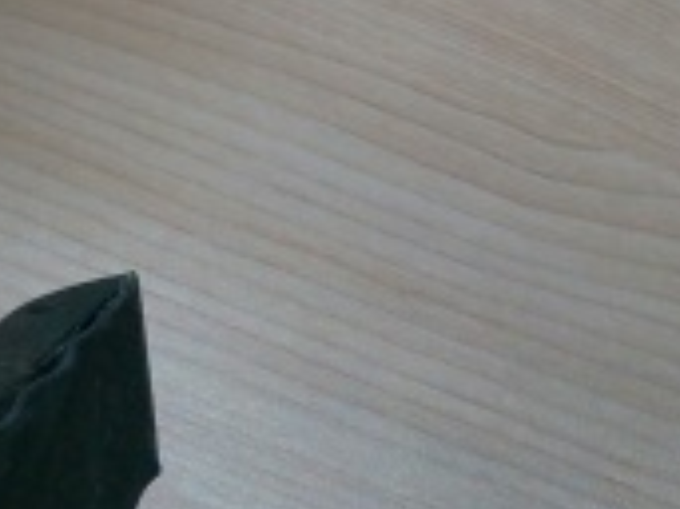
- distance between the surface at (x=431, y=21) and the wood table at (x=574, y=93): 4 centimeters
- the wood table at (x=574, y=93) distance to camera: 20 centimeters
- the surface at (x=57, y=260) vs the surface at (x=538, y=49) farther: the surface at (x=538, y=49)
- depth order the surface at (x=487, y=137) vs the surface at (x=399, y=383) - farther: the surface at (x=487, y=137)
